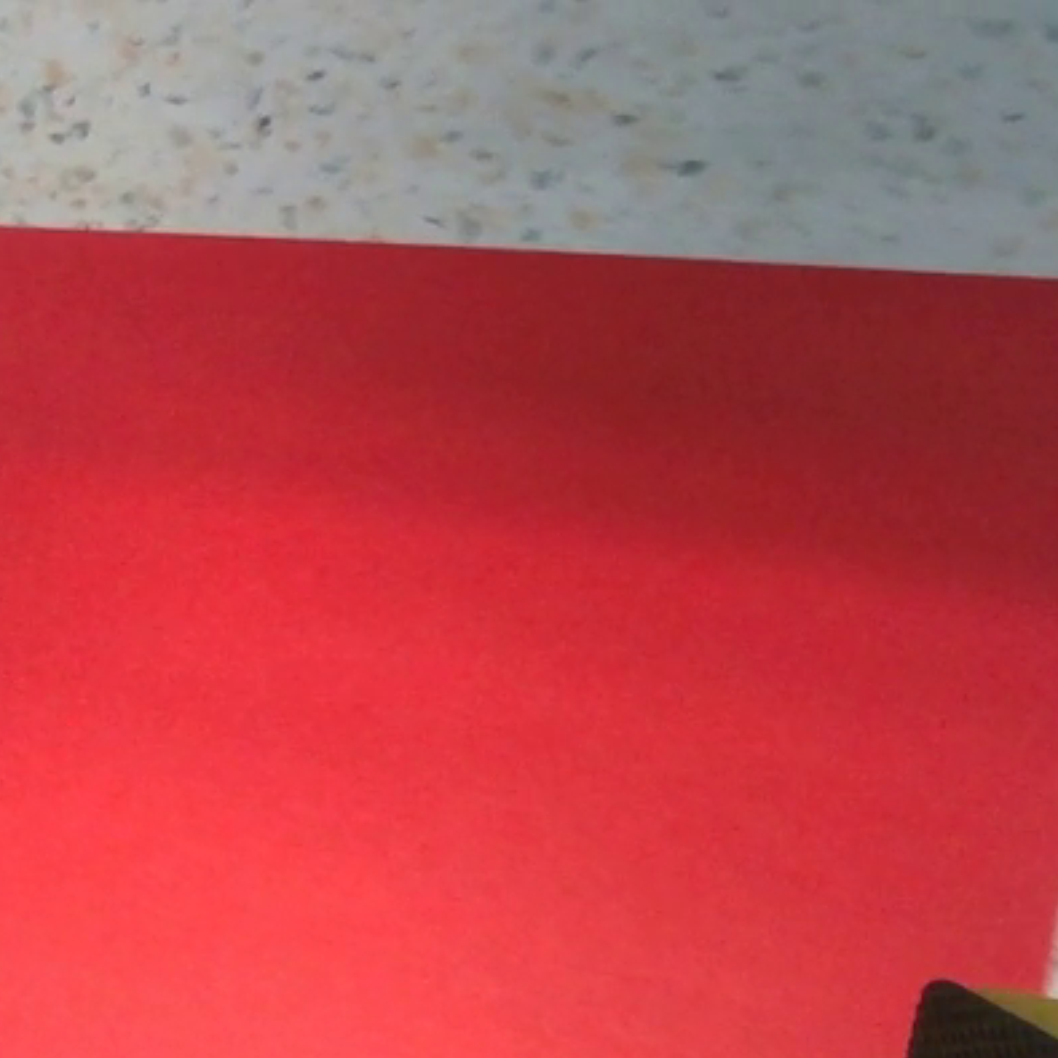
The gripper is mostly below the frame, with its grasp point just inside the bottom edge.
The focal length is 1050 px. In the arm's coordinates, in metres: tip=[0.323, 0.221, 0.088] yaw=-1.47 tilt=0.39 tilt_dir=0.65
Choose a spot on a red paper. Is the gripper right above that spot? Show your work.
Red paper: at (515, 687)
Spot straight below the gripper: (509, 801)
Gap right in the picture ≈ 0.001 m
Gap up in the picture ≈ 0.019 m
Picture right, in the arm's axes = (cos(yaw), sin(yaw)) = (cos(-1.47), sin(-1.47)) = (0.101, -0.995)
Picture up, in the arm's axes = (-sin(yaw), cos(yaw)) = (0.995, 0.101)
Move = gap right × picture right + gap up × picture up = 0.001 × (0.101, -0.995) + 0.019 × (0.995, 0.101) = (0.019, 0.001) m
Goal = tip + move = (0.323, 0.221) + (0.019, 0.001) = (0.342, 0.222) m
Distance to move = √(0.019² + 0.001²) = 0.019 m
Lined up (within 0.02 m)? 0.019 < 0.02, so yes
